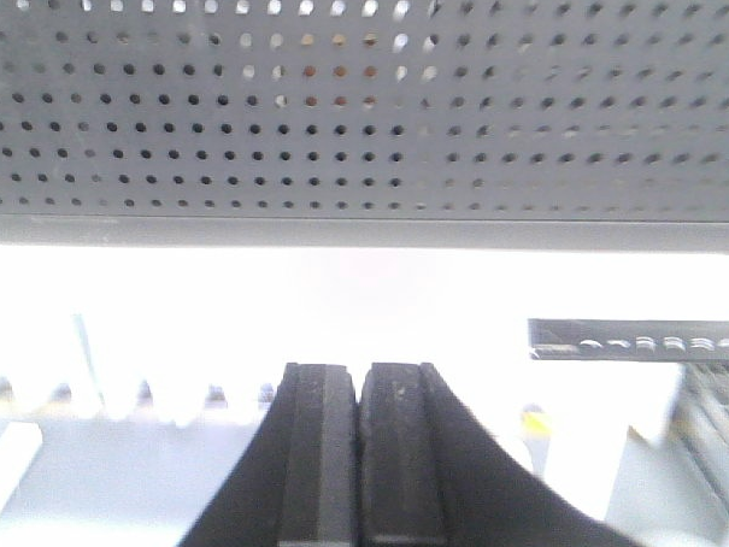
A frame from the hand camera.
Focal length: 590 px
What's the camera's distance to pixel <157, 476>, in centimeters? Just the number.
126.6

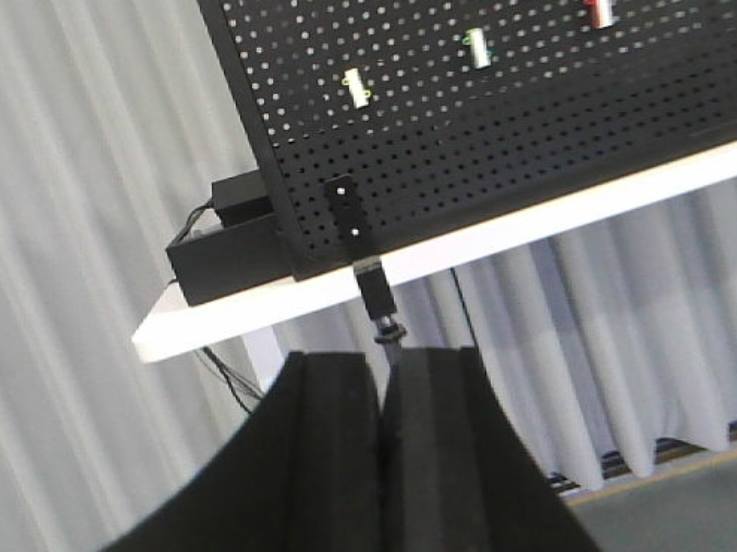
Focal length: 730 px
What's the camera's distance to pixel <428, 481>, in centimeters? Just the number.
9.0

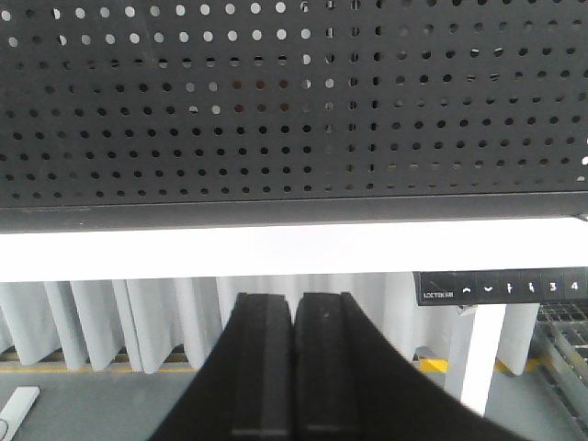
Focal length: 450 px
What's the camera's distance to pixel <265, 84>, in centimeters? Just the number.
31.1

